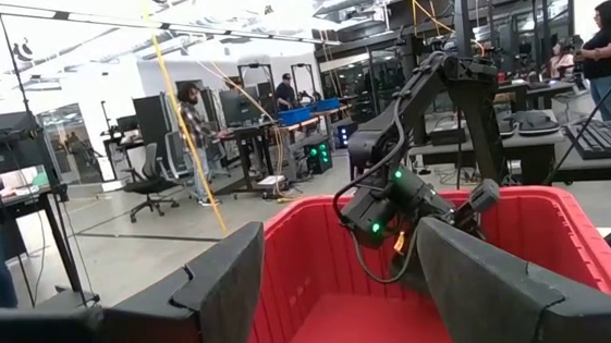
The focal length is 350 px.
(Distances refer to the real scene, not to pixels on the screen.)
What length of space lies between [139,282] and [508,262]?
10.356ft

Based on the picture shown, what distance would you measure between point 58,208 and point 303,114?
3.44 m

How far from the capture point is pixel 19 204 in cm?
218.6

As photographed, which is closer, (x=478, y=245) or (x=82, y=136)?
(x=478, y=245)

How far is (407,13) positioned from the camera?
5.26 m

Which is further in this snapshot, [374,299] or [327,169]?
[327,169]

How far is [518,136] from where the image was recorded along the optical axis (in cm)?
110.5

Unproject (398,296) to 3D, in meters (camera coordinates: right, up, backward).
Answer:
(0.164, -0.221, -0.623)

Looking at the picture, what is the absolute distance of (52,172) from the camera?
2.23 metres

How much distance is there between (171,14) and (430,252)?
5151mm

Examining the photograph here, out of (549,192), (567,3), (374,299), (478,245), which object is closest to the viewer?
(478,245)

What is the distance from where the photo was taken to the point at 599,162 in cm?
95.3

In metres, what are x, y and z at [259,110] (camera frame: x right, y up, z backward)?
(-0.605, 0.808, -4.664)

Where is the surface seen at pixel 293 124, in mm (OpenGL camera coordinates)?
(-169, 660, -4971)

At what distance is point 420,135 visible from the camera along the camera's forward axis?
1.26 metres

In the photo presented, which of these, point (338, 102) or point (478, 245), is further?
point (338, 102)

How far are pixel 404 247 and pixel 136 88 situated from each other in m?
5.86

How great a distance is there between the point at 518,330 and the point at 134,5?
4586mm

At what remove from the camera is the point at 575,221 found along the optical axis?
1.295 ft

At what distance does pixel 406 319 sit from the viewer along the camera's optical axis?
1.874 ft

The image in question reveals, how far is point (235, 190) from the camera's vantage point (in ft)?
15.58

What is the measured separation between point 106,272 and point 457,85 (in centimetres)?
337.3

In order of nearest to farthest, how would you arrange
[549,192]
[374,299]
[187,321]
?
1. [187,321]
2. [549,192]
3. [374,299]
